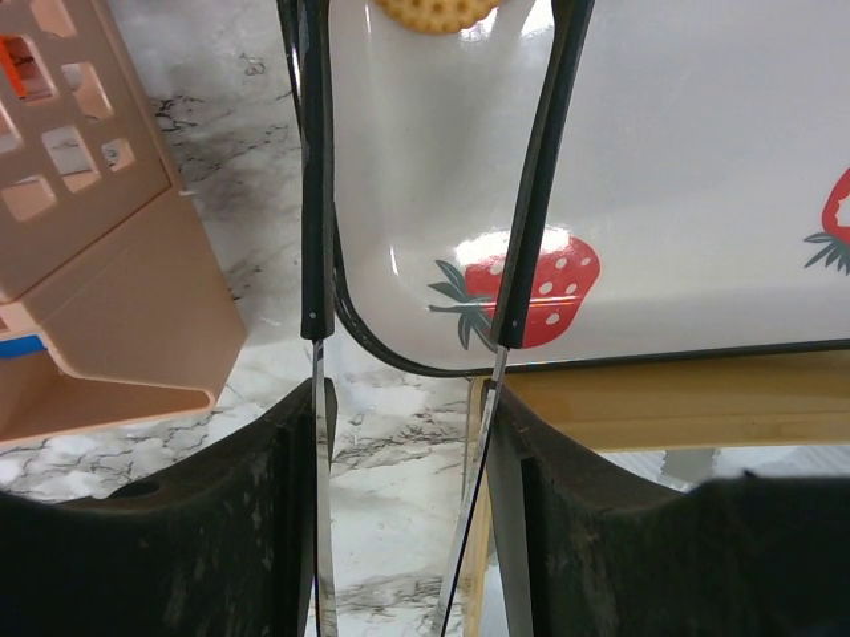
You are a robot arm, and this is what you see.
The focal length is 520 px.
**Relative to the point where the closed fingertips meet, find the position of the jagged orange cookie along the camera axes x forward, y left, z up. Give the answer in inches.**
(-0.1, -0.1, 4.2)

